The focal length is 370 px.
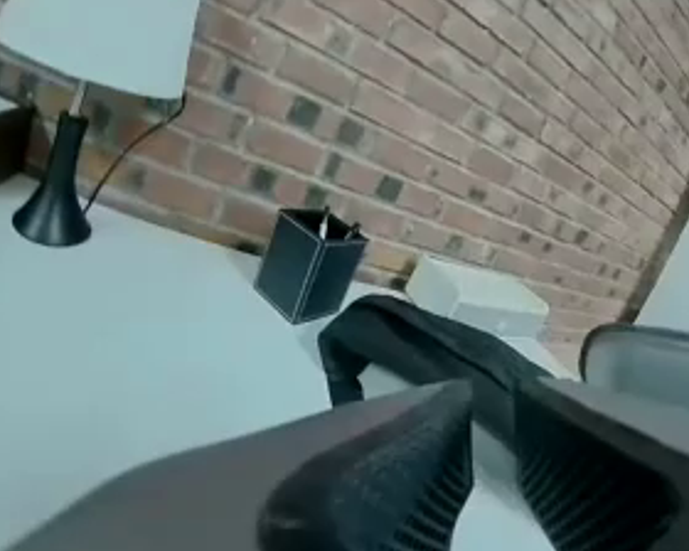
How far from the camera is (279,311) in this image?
49.4 cm

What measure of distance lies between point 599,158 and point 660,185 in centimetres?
33.4

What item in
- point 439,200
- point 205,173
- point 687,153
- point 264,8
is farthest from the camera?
point 687,153

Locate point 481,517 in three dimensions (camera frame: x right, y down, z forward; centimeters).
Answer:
(10.4, 22.1, 29.9)

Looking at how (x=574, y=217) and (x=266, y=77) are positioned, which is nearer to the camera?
(x=266, y=77)

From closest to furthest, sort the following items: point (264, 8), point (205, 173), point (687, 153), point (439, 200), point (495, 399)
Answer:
point (495, 399) → point (264, 8) → point (205, 173) → point (439, 200) → point (687, 153)

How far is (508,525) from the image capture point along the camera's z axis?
29.3 centimetres

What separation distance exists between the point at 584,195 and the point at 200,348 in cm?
81.3

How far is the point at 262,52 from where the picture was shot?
18.82 inches

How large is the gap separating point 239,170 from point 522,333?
1.850 feet

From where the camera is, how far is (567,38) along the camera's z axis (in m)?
0.527

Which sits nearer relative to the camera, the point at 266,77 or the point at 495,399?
the point at 495,399

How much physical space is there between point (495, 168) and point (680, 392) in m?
0.640

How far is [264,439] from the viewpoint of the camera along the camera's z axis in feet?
0.299

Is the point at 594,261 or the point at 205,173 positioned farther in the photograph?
the point at 594,261

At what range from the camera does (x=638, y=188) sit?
765 mm

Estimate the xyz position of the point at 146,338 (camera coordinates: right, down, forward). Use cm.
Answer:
(-19.1, 6.3, 37.2)

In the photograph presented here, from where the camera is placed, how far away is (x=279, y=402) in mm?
369

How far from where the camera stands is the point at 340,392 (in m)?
0.405

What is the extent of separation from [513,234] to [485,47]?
396mm

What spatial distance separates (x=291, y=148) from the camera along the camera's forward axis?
1.822ft

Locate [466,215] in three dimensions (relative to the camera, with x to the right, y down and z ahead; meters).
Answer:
(0.229, -0.113, 0.681)

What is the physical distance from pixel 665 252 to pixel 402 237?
0.999 metres
